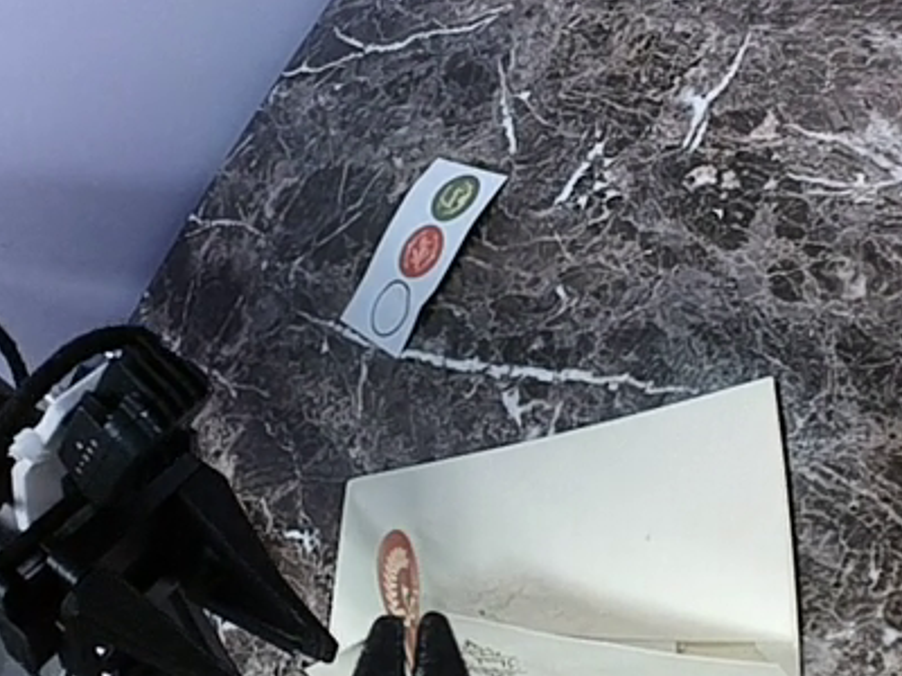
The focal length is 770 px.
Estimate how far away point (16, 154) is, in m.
0.641
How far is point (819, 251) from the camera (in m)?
0.265
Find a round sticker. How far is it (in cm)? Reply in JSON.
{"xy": [420, 251], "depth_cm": 43.1}
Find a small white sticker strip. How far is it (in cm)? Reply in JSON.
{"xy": [452, 194], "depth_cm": 43.6}
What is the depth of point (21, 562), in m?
0.213
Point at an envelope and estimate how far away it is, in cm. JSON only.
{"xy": [612, 559], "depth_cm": 26.3}
